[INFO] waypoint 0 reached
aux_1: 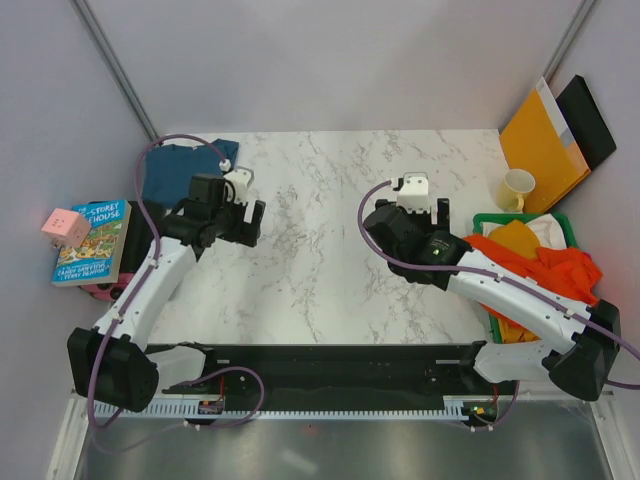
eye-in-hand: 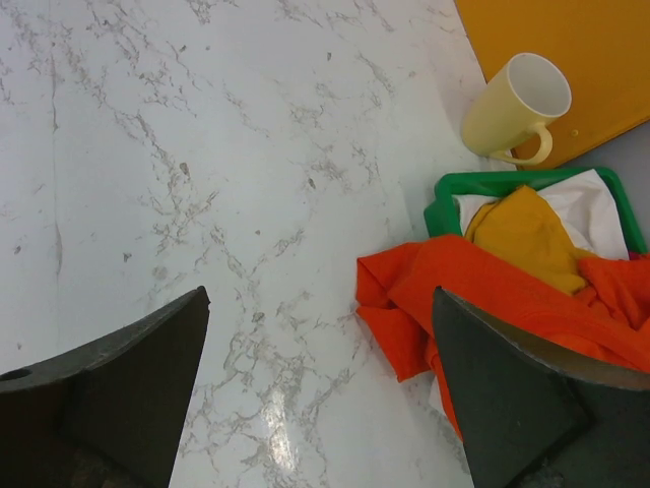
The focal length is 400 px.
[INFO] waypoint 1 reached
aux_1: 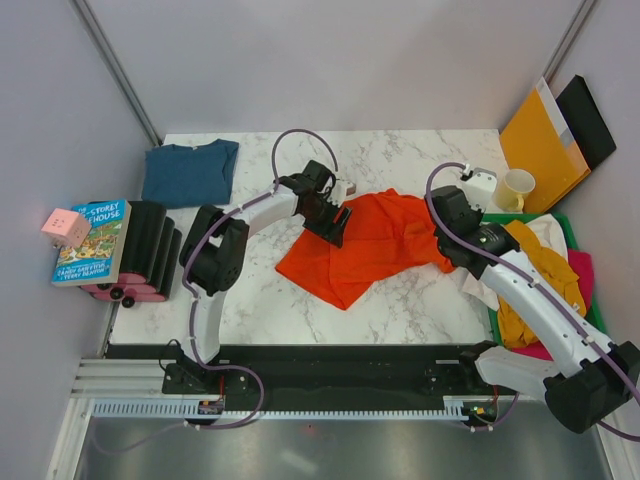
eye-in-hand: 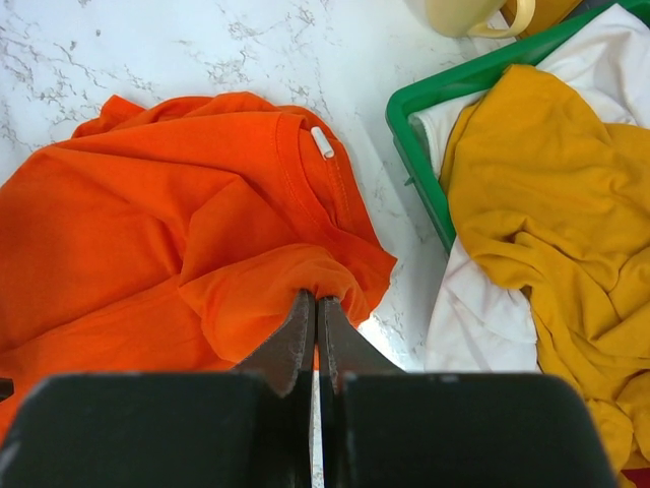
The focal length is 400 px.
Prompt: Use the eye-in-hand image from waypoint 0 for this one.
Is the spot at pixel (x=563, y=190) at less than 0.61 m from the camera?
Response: Yes

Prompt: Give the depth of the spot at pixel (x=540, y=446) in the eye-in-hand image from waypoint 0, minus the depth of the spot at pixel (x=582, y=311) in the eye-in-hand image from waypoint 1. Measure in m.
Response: -0.203 m

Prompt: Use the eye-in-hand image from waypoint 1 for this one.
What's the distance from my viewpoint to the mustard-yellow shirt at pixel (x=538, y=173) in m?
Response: Approximately 0.311 m

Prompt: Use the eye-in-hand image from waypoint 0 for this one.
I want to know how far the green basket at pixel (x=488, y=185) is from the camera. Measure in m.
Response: Approximately 0.418 m

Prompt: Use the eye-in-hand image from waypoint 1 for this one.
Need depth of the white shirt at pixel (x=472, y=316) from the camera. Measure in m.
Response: Approximately 0.272 m

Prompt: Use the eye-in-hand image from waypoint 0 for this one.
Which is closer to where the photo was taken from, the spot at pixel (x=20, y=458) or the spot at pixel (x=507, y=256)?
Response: The spot at pixel (x=20, y=458)

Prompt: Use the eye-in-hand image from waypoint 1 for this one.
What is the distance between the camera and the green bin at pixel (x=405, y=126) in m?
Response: Approximately 0.303 m

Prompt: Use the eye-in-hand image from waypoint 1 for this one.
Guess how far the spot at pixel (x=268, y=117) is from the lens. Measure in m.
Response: Approximately 0.318 m

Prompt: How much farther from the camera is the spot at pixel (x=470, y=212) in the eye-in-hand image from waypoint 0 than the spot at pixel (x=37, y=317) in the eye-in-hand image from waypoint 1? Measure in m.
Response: 0.075 m

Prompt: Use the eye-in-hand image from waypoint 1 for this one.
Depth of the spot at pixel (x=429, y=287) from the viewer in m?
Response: Approximately 0.349 m

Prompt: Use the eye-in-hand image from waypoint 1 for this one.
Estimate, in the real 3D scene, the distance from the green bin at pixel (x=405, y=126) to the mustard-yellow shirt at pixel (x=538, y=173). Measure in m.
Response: Approximately 0.112 m

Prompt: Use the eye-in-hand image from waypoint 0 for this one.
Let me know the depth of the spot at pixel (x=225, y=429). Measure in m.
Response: Approximately 0.330 m

